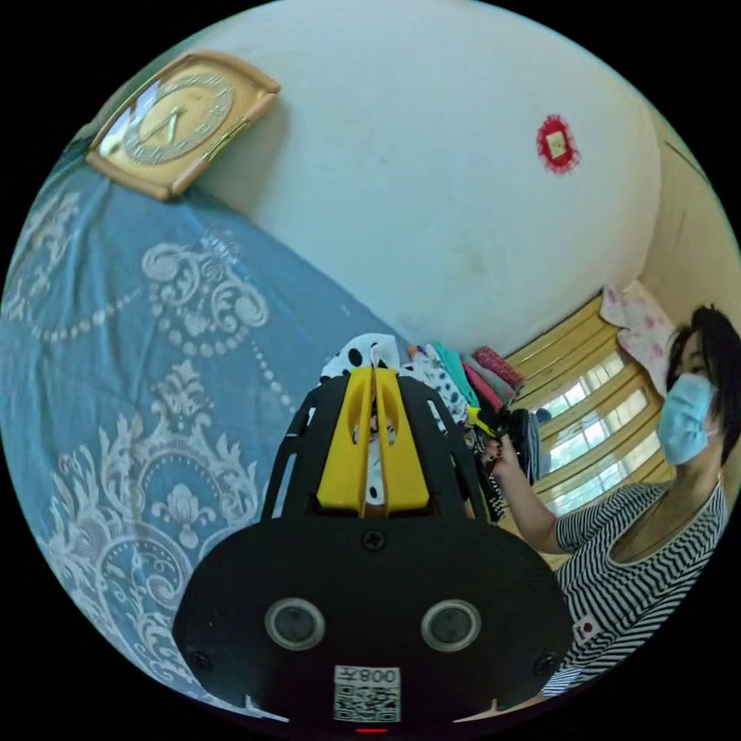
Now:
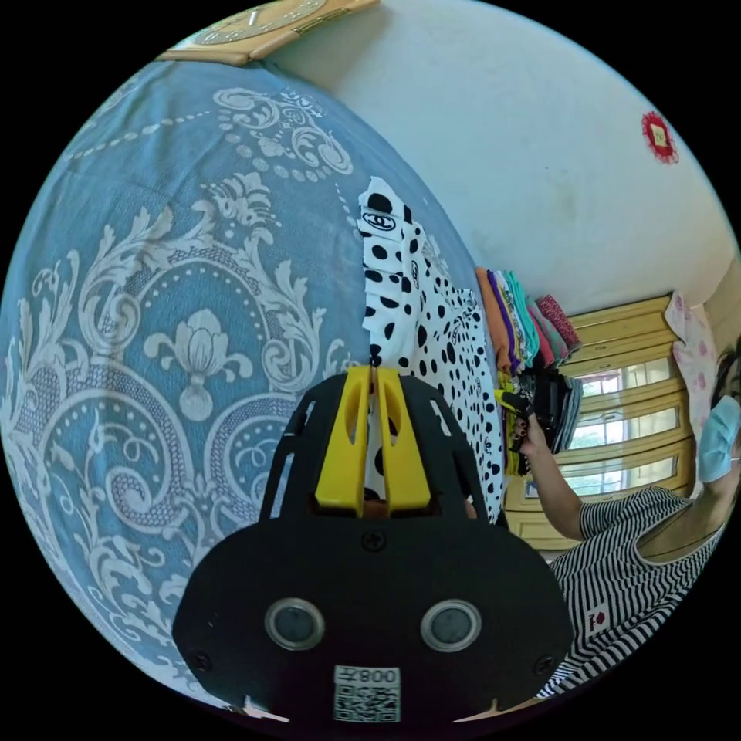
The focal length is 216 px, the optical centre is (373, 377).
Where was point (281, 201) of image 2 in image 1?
[210, 382]
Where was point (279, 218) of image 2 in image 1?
[211, 398]
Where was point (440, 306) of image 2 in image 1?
hidden
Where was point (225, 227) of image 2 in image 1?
[177, 421]
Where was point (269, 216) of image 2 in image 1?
[204, 400]
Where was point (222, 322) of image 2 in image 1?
[191, 489]
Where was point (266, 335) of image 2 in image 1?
[219, 492]
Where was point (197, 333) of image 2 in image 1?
[179, 499]
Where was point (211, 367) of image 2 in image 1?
[192, 517]
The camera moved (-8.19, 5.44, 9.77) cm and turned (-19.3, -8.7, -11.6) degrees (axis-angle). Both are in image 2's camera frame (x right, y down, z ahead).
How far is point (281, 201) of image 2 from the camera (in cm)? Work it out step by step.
Same point in image 1: (210, 382)
Lens distortion: too large to triangulate
Depth ≈ 16.2 cm
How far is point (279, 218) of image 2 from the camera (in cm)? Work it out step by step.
Same point in image 1: (211, 398)
Lens distortion: too large to triangulate
Depth ≈ 16.0 cm
